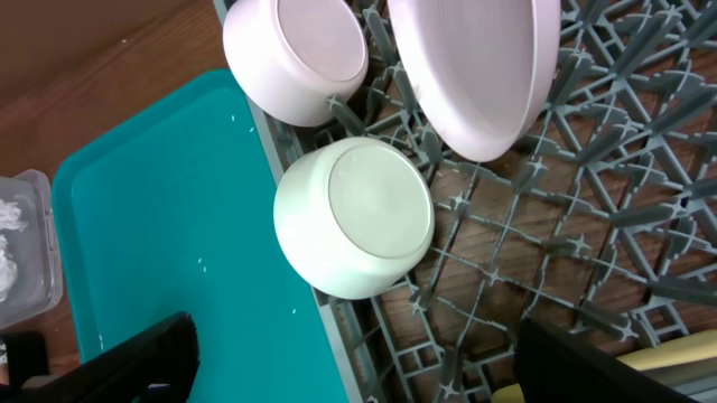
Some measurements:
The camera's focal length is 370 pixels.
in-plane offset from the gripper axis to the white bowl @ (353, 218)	left by 0.1 inches, down by 1.3 inches
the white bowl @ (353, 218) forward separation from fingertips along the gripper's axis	5.1 inches
